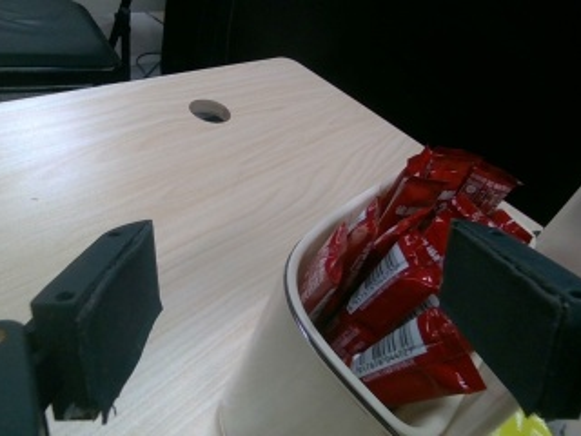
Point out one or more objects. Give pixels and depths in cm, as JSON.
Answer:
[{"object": "cream caddy", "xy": [276, 382], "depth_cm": 15.4}]

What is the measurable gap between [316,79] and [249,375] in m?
0.54

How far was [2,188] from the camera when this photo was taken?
11.19 inches

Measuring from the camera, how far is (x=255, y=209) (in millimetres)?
365

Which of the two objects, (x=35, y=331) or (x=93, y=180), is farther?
(x=93, y=180)

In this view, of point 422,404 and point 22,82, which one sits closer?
point 422,404

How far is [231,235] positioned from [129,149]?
0.13 meters

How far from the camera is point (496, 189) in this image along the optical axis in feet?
0.71

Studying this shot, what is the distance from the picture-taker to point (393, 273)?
0.498 ft

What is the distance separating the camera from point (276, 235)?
1.152ft

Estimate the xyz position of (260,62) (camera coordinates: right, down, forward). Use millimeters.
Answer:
(-46, -237, 600)

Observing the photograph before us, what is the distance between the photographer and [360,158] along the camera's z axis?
1.626 ft

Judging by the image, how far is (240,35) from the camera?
4.534ft

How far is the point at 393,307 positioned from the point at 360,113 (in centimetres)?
47.9

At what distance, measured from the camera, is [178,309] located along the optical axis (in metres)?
0.27

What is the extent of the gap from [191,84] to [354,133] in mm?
224

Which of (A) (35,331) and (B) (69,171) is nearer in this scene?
(A) (35,331)

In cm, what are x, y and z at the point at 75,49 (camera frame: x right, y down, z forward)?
(-49.8, -39.0, 87.3)
